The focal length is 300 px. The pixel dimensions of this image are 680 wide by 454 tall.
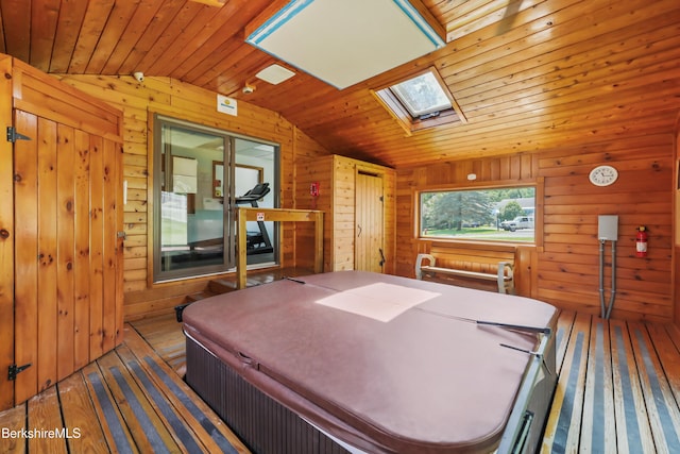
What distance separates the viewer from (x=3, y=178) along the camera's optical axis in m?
1.64

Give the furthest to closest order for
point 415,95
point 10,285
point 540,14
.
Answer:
point 415,95 → point 540,14 → point 10,285

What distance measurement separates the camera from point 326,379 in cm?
117

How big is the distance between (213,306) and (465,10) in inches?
112

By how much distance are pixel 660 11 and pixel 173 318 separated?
4825 millimetres

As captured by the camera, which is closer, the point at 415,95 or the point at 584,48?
the point at 584,48

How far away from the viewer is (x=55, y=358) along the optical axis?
192cm

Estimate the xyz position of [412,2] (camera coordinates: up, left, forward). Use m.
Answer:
(1.61, -0.52, 2.12)

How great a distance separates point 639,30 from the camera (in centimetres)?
216

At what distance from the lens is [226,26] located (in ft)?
7.79

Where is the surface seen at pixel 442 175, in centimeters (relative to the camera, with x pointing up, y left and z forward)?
(82, -164, 473)

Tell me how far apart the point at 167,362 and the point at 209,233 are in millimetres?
1808

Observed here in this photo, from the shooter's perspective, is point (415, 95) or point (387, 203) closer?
point (415, 95)

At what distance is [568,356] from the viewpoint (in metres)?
2.41

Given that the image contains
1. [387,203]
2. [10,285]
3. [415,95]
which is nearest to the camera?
[10,285]

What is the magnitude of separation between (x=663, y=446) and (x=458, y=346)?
1130 mm

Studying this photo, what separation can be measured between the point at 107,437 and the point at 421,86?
400 cm

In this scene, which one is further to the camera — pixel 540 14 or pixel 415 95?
pixel 415 95

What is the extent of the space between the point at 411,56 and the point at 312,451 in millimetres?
2892

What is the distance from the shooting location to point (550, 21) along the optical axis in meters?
2.20

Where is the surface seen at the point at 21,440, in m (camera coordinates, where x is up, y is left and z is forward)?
(-1.04, 1.55, 1.44)

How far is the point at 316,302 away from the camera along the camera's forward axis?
2154 mm

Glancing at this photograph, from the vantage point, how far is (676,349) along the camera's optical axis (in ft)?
8.27
